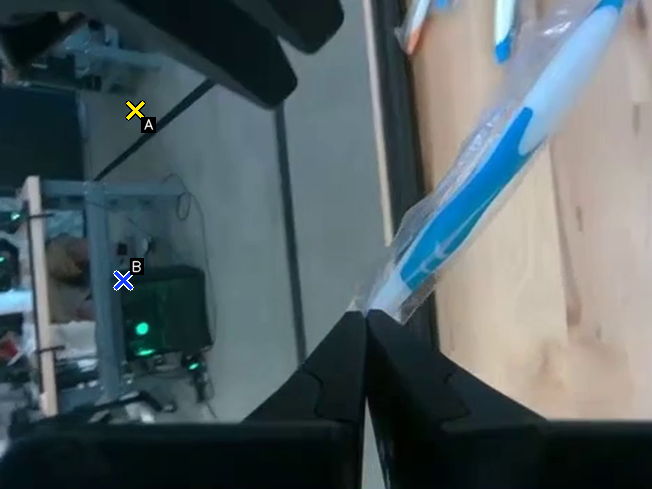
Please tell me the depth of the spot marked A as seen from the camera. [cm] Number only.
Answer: 366
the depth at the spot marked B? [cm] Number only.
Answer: 256
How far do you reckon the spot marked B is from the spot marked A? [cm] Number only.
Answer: 174
